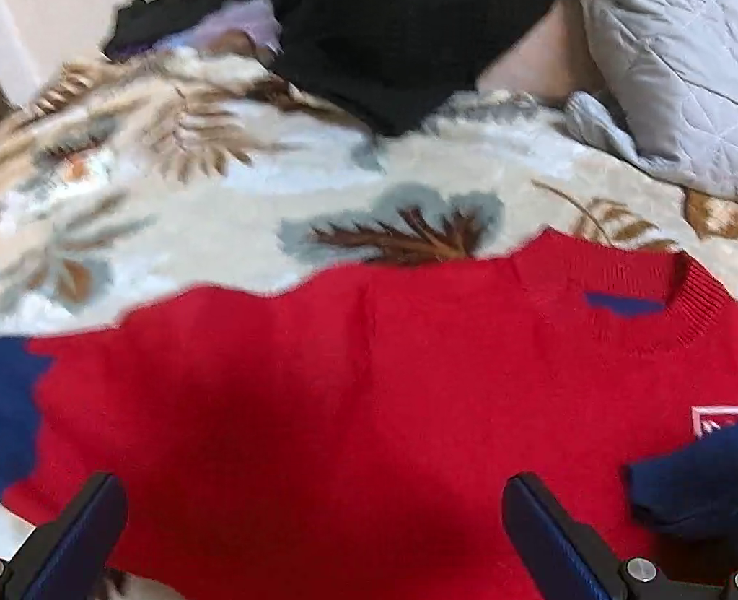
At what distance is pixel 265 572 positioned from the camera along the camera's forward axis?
0.145 metres

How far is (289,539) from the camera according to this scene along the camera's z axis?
6.06 inches

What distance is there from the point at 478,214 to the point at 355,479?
0.646ft

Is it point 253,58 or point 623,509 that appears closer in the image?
point 623,509

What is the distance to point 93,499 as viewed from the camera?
80 millimetres

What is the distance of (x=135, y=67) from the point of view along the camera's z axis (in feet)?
1.473

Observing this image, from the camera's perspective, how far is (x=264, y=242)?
0.279 m

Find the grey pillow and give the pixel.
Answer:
(733, 54)

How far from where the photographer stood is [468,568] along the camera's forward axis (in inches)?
5.85

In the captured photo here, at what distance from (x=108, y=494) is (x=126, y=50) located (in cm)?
70.8

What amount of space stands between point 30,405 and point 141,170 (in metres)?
0.230

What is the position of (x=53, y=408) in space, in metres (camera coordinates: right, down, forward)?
(-0.166, 0.054, 0.186)

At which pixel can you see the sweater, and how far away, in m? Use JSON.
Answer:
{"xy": [350, 429], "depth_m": 0.183}

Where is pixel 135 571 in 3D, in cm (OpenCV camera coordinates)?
(-9.6, 11.3, 14.1)

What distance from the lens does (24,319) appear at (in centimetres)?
24.4

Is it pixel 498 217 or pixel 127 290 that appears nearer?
pixel 127 290

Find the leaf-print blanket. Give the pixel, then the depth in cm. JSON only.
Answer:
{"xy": [141, 198], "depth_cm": 31.7}

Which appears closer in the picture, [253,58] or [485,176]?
[485,176]

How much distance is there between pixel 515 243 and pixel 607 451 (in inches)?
5.72

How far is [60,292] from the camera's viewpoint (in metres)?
0.259
